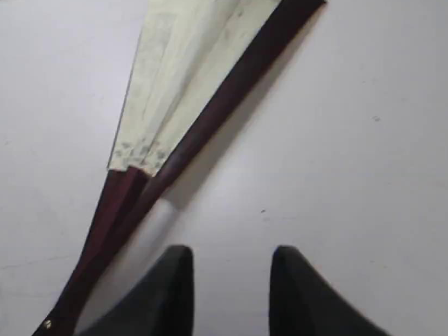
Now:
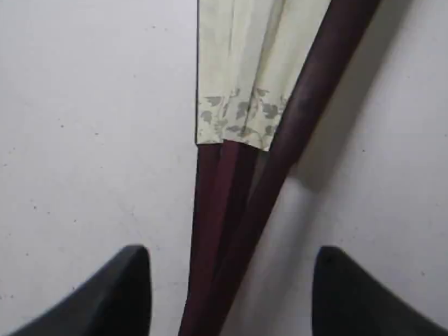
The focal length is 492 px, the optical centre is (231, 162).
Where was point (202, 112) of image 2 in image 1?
[116, 151]
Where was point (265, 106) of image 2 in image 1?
[158, 151]
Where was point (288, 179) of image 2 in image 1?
[162, 199]
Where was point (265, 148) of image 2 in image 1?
[153, 175]
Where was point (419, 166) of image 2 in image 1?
[237, 202]
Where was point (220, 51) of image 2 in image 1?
[137, 117]
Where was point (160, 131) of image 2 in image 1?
[83, 158]
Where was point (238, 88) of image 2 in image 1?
[144, 138]
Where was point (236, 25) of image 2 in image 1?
[150, 104]
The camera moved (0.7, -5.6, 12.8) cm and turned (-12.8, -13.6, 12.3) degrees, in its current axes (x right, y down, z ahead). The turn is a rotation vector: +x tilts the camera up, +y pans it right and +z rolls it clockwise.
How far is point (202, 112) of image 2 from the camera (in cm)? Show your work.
Same point in image 1: (116, 151)
Lens distortion: small
Corrected for the turn = (116, 151) rotated by (12.8, 13.6, -12.3) degrees = (221, 53)
Parallax in y = 53 - 112 = -59 px
Pixels from centre = 53 - 162 = -109 px
Depth = (focal length × move down - pixels from centre × move ahead) / parallax = (492 × (-5.6) - (-109) × 12.8) / (-59) = (-2755.2 - (-1395.2)) / (-59) = -1360 / (-59) = 23.1 cm
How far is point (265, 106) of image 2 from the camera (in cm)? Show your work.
Same point in image 1: (158, 151)
Lens distortion: small
Corrected for the turn = (158, 151) rotated by (12.8, 13.6, -12.3) degrees = (262, 43)
Parallax in y = 43 - 106 = -63 px
Pixels from centre = 43 - 162 = -119 px
Depth = (focal length × move down - pixels from centre × move ahead) / parallax = (492 × (-5.6) - (-119) × 12.8) / (-63) = (-2755.2 - (-1523.2)) / (-63) = -1232 / (-63) = 19.6 cm
